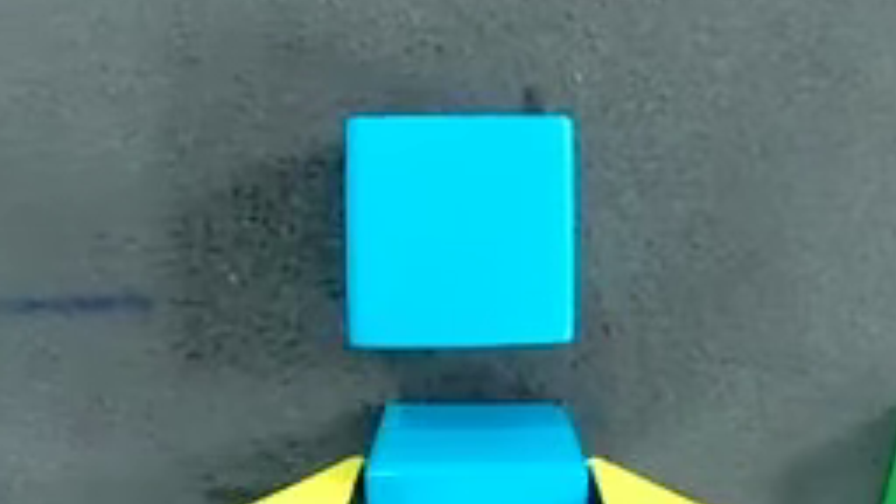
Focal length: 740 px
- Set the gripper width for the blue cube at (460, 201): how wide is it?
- ~30 mm
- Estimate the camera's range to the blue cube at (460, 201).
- ~95 mm
